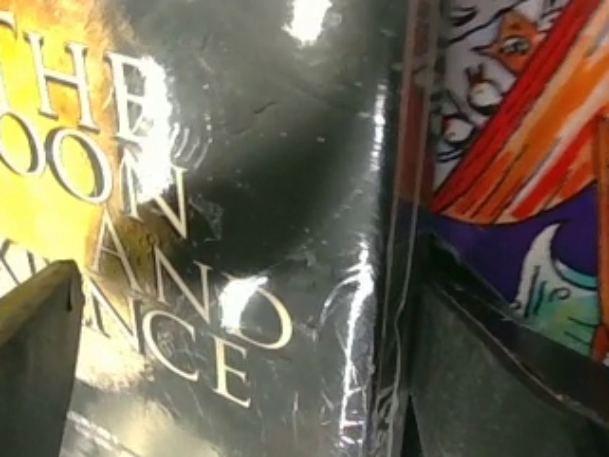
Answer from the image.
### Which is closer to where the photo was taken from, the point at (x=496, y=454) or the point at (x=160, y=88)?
the point at (x=496, y=454)

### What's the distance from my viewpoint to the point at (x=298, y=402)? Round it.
14cm

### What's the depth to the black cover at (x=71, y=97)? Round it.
13cm

